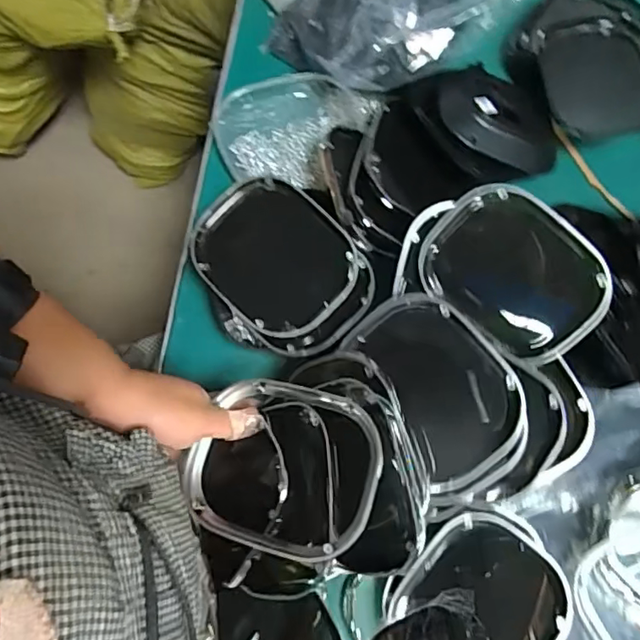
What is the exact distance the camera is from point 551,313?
1.725ft

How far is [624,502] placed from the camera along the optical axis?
461 millimetres

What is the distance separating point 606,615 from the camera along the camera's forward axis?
1.527ft

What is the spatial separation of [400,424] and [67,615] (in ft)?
0.815

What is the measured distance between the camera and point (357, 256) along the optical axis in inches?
19.12

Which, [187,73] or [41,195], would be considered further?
[41,195]

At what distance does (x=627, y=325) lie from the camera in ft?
1.608

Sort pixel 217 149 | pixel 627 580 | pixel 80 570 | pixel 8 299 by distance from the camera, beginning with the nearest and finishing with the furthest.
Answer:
1. pixel 80 570
2. pixel 8 299
3. pixel 627 580
4. pixel 217 149

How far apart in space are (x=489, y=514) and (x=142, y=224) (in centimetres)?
128.1

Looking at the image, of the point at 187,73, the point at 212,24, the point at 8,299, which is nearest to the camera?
the point at 8,299

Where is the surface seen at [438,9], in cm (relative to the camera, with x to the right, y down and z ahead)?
(10.5, -27.6, 49.3)

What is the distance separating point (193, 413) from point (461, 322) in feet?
0.705

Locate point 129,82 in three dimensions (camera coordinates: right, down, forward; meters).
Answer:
(-0.392, -0.487, 1.136)

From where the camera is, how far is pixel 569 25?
564 millimetres

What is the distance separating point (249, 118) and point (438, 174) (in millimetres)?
217

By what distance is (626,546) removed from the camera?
462mm

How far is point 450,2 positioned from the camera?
489mm

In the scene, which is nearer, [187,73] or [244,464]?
[244,464]

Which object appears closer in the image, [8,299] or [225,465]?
[8,299]

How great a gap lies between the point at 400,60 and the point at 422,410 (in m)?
0.653

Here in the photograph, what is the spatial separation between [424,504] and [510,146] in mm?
340

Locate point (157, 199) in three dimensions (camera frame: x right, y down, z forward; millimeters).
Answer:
(-430, -318, 1460)

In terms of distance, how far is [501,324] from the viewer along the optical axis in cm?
54.8
